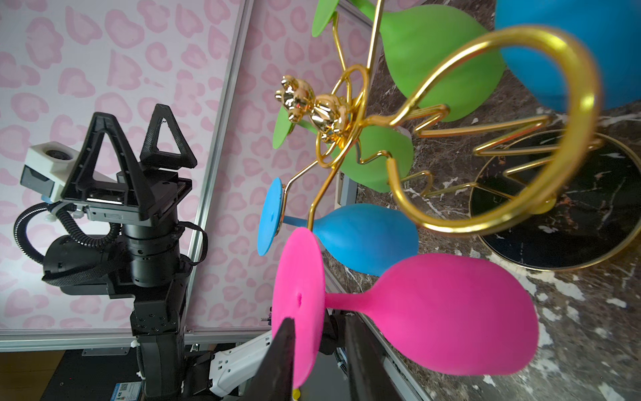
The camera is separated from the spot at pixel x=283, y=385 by 0.059 meters.
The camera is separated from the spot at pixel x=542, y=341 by 0.251 meters.
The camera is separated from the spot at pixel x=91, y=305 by 0.608 meters.
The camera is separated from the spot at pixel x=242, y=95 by 0.631 meters.
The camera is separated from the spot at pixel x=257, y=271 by 0.765 meters.
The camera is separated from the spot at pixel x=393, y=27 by 0.197 meters.
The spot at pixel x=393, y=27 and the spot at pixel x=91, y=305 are 0.895 meters apart.
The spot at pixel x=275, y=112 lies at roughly 0.674 meters from the camera.
